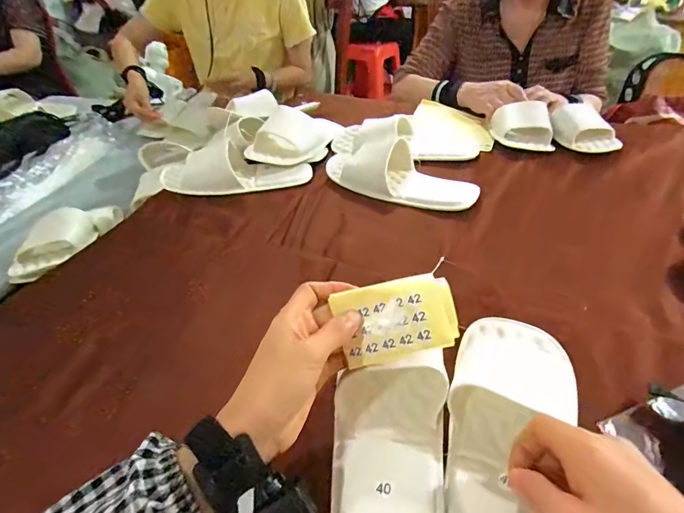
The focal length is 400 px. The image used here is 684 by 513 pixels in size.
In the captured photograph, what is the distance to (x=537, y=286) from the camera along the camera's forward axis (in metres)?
0.455

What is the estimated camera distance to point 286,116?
697 millimetres

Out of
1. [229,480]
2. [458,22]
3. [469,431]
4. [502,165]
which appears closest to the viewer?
[229,480]

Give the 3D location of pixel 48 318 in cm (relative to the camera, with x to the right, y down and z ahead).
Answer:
(-37.2, 7.9, 52.7)

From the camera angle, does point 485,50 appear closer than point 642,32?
Yes

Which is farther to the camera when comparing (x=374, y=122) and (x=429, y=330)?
(x=374, y=122)

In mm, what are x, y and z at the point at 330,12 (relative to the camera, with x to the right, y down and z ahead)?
(-37, -859, 1407)

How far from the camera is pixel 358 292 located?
31.8 centimetres

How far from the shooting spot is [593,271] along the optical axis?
46.3cm

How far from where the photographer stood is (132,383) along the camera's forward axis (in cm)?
66.0

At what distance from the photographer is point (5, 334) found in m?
0.496

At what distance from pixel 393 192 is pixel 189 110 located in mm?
743

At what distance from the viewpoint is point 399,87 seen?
939 mm

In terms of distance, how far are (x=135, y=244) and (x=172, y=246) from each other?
0.154ft

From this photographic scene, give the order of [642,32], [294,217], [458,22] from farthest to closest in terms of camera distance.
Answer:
[642,32] > [458,22] > [294,217]

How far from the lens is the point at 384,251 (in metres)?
0.511

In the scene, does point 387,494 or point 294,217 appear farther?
point 294,217

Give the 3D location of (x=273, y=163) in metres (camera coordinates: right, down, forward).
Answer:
(-0.113, -0.157, 0.676)

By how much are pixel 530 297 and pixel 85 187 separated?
863mm

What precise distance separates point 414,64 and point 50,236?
2.733 ft

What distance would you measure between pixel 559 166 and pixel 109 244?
27.32 inches

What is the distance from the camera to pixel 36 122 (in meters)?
1.024

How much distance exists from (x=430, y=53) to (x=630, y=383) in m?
0.851
